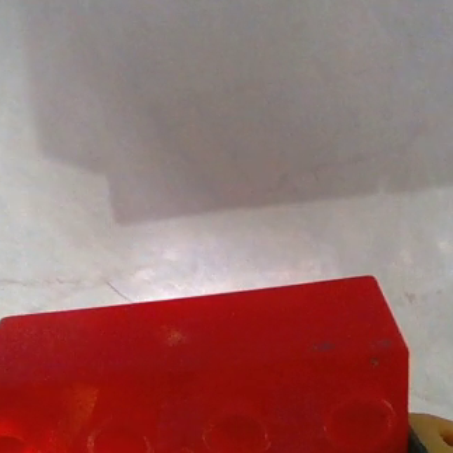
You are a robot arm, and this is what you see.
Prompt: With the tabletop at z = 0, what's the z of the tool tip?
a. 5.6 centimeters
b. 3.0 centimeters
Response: a

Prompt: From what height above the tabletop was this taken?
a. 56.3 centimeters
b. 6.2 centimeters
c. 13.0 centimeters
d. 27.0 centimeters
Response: c

